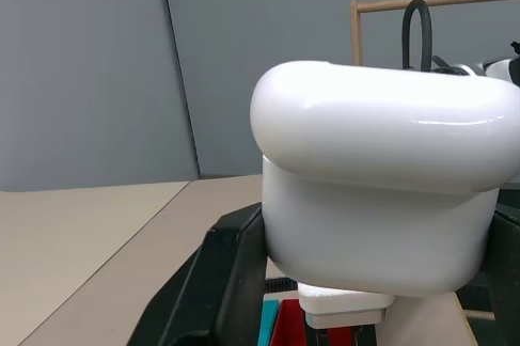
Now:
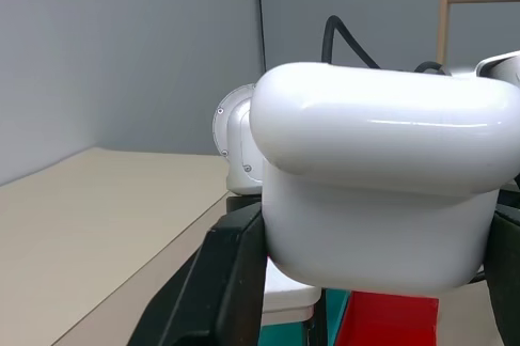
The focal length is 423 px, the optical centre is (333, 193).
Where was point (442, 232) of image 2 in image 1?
moved
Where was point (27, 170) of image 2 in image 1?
out of view
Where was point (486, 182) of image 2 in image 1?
on the gripper
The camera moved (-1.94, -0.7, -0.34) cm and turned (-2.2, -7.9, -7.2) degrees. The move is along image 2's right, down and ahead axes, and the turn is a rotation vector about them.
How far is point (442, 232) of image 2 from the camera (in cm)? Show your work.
In image 1: it moved, so can't triangulate
Depth by eye: about 8.8 cm
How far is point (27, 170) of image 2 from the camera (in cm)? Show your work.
In image 1: out of view, so can't triangulate
Depth by eye: about 72.2 cm
